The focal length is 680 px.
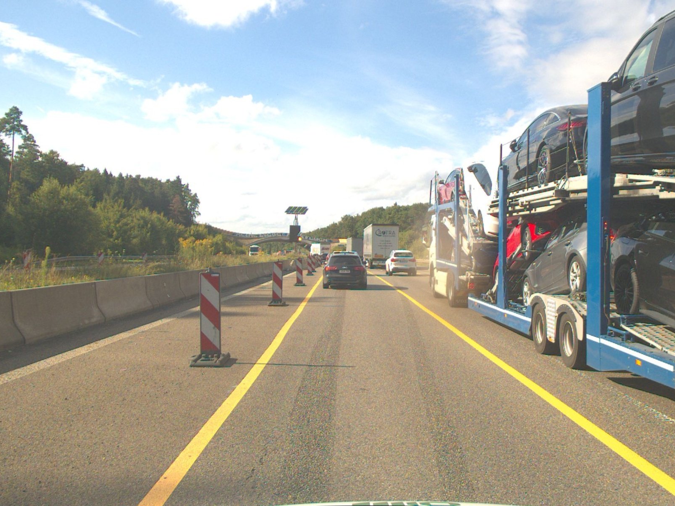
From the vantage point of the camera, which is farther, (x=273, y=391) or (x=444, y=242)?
(x=444, y=242)

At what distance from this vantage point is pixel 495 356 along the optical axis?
10190 millimetres

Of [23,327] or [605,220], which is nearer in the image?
[605,220]

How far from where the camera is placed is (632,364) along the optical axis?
732cm

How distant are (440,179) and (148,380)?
1482 centimetres

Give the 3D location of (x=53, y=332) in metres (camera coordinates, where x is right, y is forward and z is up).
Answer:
(-4.90, 12.02, -1.30)

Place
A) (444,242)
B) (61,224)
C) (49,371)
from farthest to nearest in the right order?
1. (61,224)
2. (444,242)
3. (49,371)

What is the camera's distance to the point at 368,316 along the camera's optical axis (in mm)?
16498

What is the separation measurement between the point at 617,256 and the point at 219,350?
531cm

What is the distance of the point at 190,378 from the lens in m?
8.58

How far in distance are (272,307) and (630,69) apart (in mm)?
12689

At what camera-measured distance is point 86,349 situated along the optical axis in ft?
34.9

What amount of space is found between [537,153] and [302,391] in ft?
20.6

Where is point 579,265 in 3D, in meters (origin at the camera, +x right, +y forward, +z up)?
(3.59, 9.96, -0.17)

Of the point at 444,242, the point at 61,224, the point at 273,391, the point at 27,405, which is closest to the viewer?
the point at 27,405

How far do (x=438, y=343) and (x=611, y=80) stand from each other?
5.34 metres

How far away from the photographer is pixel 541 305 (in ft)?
34.5

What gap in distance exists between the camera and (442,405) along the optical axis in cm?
676

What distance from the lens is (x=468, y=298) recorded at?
1847 cm

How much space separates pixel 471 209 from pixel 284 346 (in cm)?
758

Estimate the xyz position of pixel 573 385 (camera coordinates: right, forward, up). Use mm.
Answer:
(2838, 8082, -1519)

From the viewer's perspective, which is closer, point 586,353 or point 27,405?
point 27,405

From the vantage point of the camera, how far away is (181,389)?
756 cm
